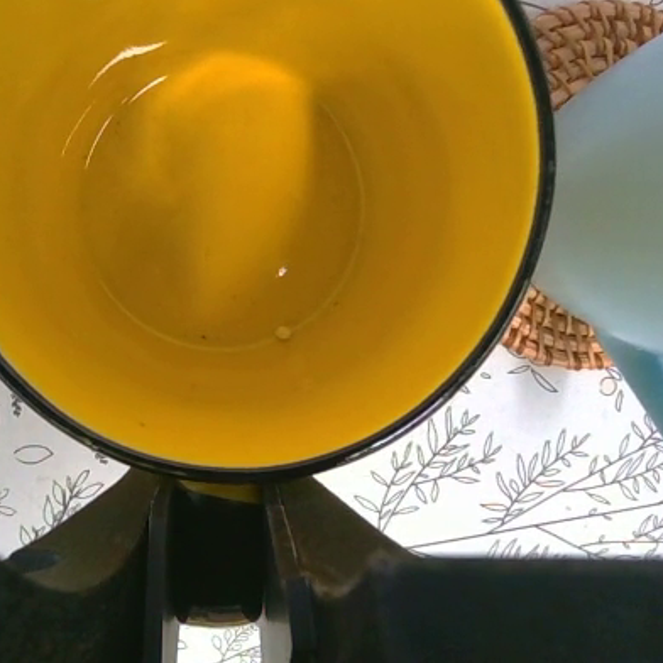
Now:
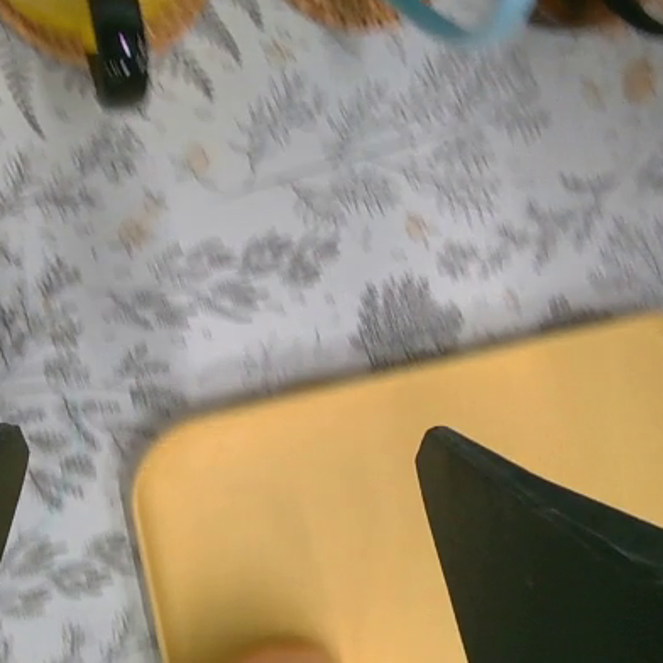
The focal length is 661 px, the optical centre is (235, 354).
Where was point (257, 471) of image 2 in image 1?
out of view
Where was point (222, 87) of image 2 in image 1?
hidden
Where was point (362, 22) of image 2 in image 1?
[575, 360]
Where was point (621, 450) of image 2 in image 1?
out of view
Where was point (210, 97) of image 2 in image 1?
hidden
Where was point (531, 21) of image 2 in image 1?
out of view
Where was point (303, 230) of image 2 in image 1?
hidden
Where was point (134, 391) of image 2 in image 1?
out of view
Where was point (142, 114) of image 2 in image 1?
hidden
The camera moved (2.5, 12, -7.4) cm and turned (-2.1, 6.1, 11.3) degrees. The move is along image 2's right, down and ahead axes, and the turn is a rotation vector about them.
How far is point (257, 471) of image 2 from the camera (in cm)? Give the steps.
In image 1: out of view, so can't triangulate
Estimated depth ~ 29.9 cm
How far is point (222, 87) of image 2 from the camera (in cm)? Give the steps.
In image 1: hidden, so can't triangulate
Estimated depth ~ 27.6 cm
